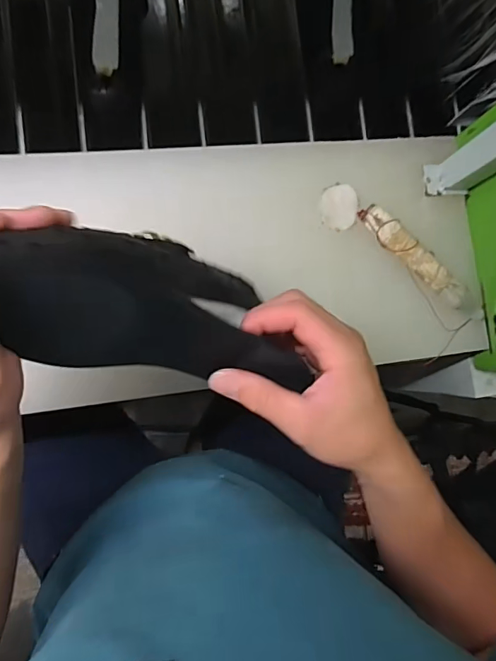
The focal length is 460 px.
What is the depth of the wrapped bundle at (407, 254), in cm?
48.0
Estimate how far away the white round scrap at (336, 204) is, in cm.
47.4
